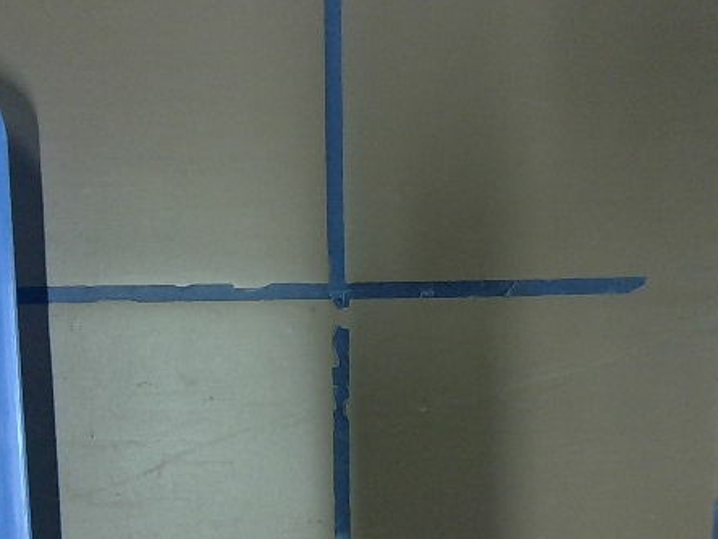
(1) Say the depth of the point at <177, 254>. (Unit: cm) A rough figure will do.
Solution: 44 cm
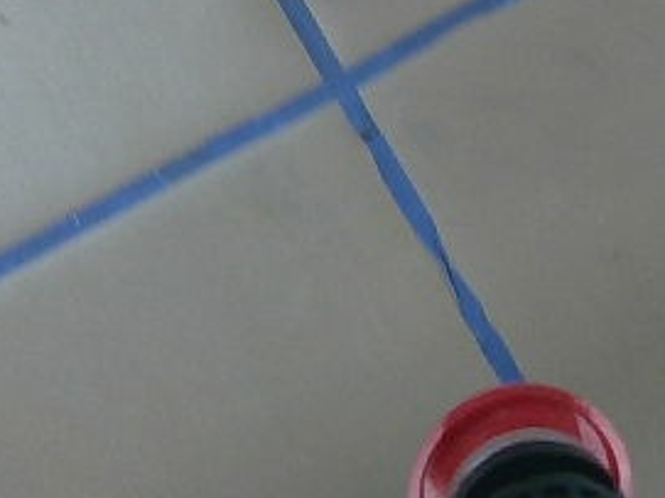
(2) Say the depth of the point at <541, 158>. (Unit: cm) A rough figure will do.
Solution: 48 cm
